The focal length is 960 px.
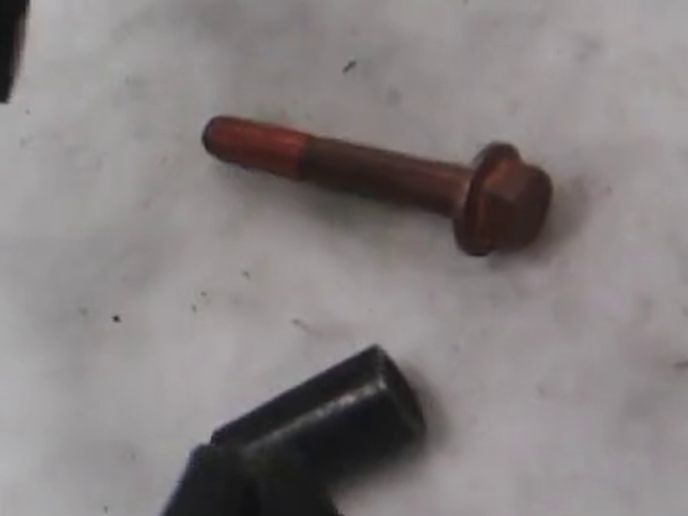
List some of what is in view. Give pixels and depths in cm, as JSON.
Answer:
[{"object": "sleeve", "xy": [341, 415], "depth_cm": 16.0}, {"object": "bolt", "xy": [389, 178], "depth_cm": 17.7}]

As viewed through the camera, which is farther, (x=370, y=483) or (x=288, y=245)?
(x=288, y=245)

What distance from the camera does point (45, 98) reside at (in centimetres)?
23.1

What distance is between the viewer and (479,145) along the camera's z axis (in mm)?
183

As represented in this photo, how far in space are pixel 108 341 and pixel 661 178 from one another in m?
0.112

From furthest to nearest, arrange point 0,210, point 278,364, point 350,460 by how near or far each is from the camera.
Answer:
point 0,210 → point 278,364 → point 350,460

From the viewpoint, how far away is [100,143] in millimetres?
220

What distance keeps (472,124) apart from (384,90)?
21 millimetres

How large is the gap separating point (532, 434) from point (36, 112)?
14.3 cm

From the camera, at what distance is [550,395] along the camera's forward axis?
0.533ft

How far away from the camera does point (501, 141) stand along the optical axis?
182 mm

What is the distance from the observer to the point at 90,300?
0.205 meters

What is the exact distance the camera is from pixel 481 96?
0.186 metres

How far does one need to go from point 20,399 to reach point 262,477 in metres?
0.116

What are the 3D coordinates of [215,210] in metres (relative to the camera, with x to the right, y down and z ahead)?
(-0.027, -0.010, 0.201)

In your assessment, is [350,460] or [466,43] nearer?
[350,460]

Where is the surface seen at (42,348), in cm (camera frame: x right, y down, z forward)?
(-6.6, 2.0, 20.6)

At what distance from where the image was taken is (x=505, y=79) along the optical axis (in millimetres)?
186
